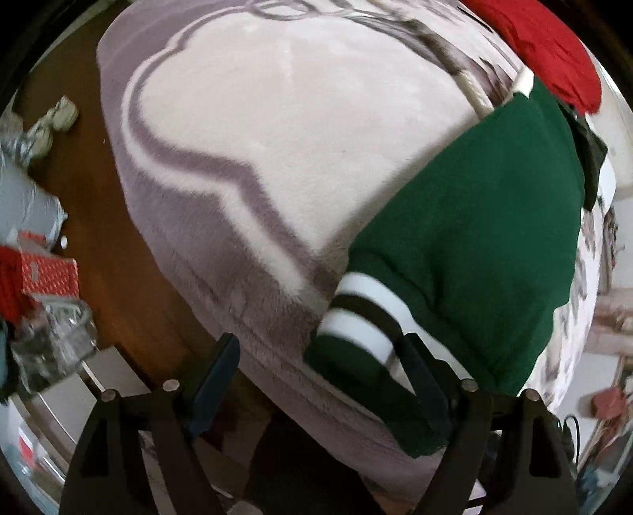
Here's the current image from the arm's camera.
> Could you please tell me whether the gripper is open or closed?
The gripper is open.
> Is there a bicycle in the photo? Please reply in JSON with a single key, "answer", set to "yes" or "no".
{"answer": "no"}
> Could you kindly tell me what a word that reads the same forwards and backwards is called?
It is called a palindrome.
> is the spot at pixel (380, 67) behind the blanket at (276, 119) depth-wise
yes
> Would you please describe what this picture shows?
A black gripper reaches toward a bed with a purple and cream blanket, where a green garment with white stripes lies near something red, and assorted items are scattered on the floor beside it.
